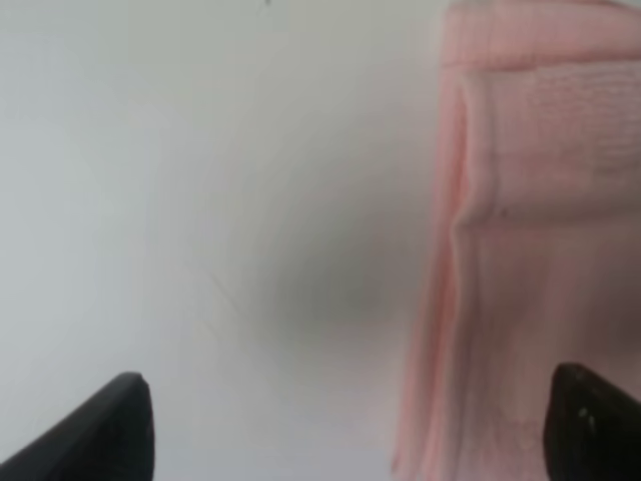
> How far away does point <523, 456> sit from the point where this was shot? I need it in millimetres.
164 mm
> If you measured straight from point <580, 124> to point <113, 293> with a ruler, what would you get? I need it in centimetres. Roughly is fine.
12 cm
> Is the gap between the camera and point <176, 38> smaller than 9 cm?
no
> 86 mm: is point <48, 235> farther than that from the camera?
yes
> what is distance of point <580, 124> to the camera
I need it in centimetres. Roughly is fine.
14 cm
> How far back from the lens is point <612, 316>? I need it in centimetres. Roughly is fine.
16 cm
